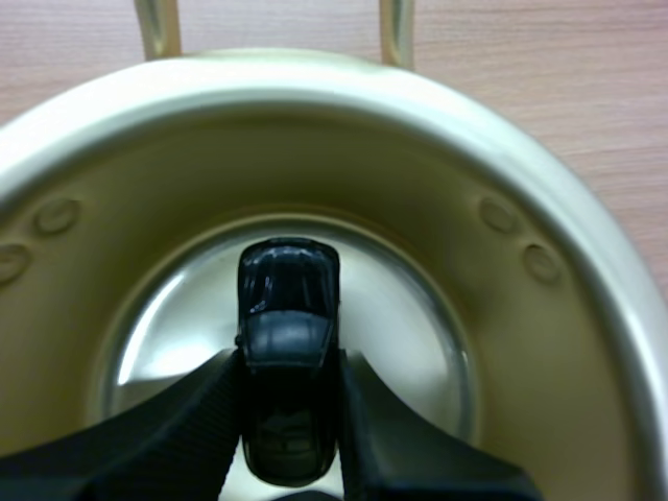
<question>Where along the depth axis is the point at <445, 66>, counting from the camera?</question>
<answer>16.1 cm from the camera.</answer>
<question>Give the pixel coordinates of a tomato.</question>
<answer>This photo doesn't show any tomato.</answer>
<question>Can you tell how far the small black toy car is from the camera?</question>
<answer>10.1 cm.</answer>
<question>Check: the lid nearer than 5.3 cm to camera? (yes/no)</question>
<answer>I can't spot any lid.</answer>
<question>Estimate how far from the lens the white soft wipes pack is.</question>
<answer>This image doesn't seem to have a white soft wipes pack in it.</answer>
